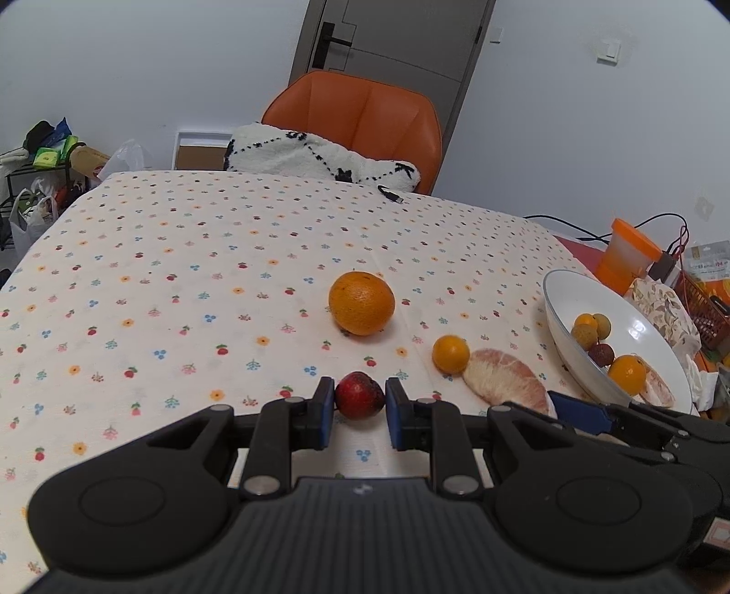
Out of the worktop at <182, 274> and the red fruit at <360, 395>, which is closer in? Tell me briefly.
The red fruit sits closer.
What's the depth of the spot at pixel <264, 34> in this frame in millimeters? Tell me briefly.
It's 1095 mm away.
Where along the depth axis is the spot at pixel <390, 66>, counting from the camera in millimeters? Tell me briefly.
The camera is 1325 mm from the spot at pixel <390, 66>.
